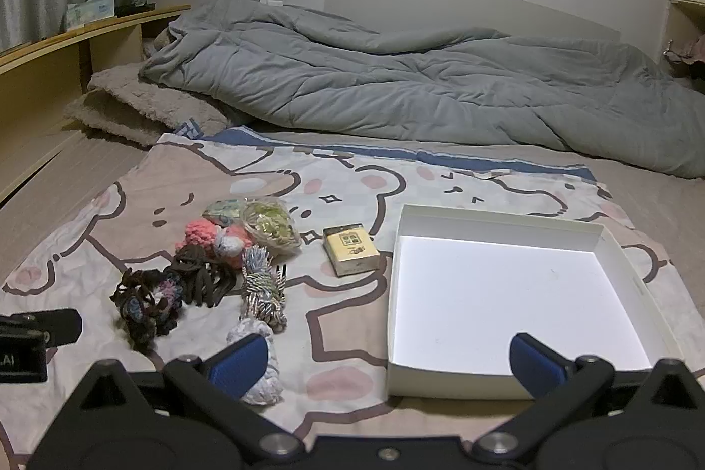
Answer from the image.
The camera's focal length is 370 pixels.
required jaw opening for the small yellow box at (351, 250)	58 mm
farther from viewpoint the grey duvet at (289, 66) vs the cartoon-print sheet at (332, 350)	the grey duvet
